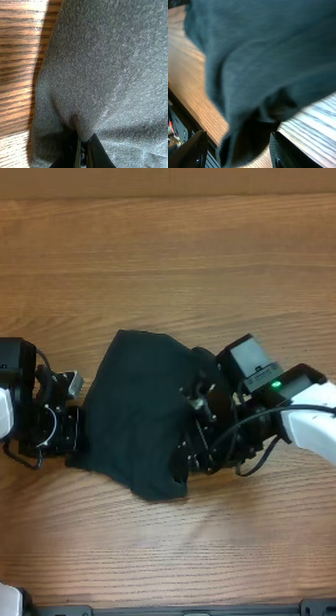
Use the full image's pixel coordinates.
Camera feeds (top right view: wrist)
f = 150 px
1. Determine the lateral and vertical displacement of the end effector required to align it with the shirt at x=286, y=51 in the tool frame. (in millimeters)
38 mm right / 44 mm up
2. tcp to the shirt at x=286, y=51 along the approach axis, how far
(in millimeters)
around 48 mm
